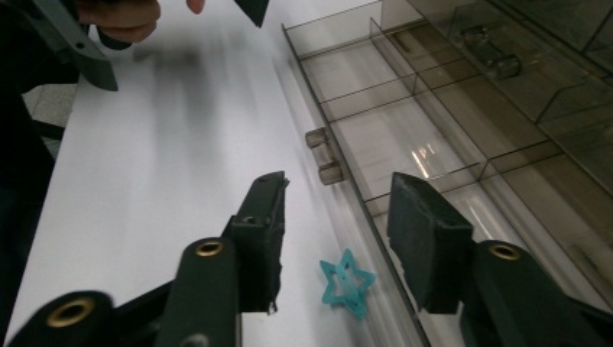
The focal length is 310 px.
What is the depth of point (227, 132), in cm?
20.9
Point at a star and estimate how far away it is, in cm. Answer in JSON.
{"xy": [354, 278], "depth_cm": 14.3}
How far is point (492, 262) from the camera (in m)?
0.063
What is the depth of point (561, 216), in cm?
14.4
